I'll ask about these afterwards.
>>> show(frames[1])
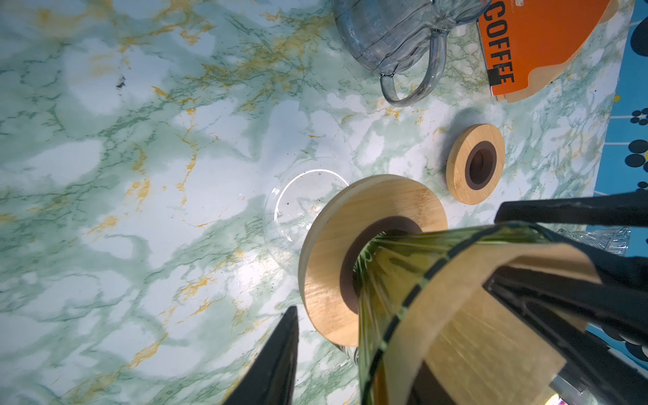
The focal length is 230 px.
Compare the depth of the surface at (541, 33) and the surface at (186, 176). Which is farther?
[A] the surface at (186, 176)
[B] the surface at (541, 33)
B
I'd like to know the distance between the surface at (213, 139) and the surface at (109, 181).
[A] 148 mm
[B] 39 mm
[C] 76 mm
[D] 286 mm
C
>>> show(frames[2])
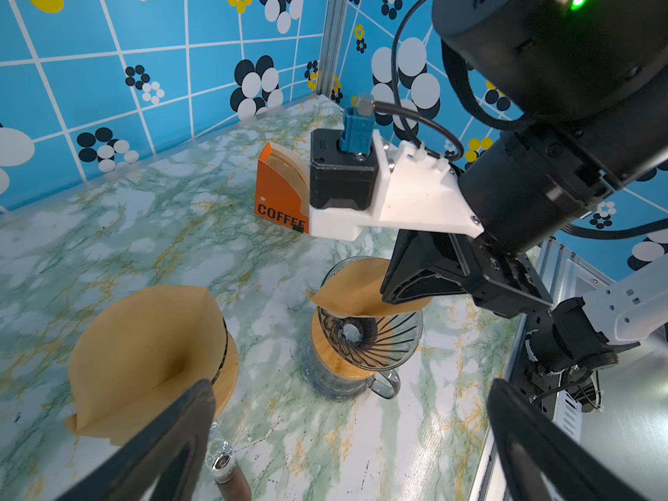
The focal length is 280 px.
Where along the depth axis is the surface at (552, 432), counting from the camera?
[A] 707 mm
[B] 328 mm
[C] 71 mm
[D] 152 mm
C
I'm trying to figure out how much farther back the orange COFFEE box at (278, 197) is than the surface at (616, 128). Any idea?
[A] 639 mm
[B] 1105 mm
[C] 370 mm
C
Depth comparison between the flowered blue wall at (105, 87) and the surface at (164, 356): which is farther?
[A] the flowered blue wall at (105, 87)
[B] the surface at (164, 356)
A
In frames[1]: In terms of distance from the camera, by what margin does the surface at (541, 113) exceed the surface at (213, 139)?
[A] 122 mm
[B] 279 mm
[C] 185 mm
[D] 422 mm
C
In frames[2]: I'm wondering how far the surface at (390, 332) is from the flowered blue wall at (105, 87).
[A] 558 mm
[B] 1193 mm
A
